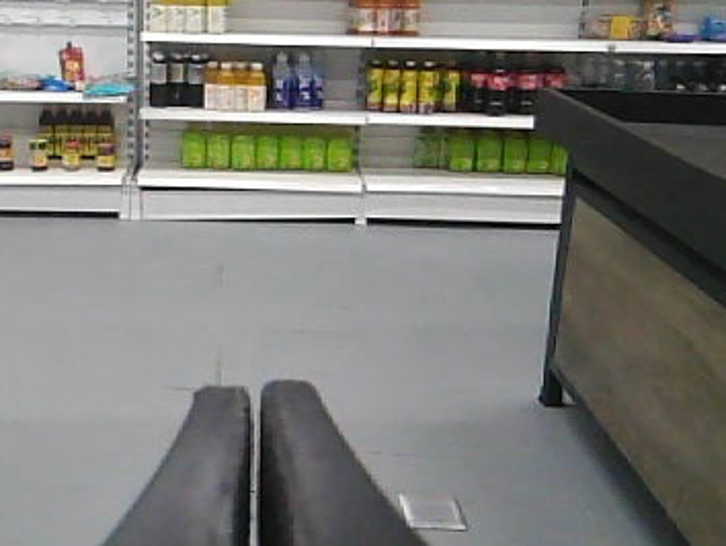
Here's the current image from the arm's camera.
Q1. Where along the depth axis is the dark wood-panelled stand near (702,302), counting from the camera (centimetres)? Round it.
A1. approx. 167 cm

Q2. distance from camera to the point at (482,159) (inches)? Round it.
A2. approx. 161 in

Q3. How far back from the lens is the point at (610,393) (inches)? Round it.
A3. approx. 82 in

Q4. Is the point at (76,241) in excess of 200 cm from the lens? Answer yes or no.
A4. yes

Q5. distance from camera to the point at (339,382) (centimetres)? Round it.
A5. approx. 252 cm

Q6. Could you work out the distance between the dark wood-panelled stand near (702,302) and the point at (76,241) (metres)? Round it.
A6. approx. 2.41 m

